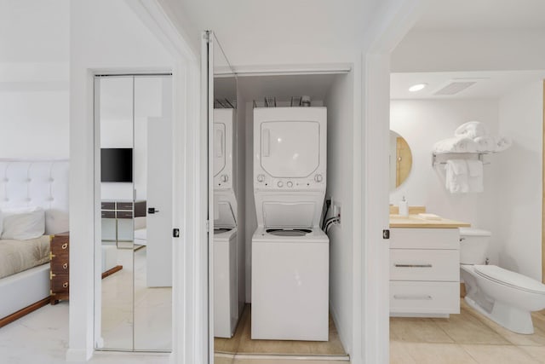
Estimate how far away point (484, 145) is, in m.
2.725
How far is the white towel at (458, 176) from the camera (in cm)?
286.9
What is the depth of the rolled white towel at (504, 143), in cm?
275.6
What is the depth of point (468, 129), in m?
2.752
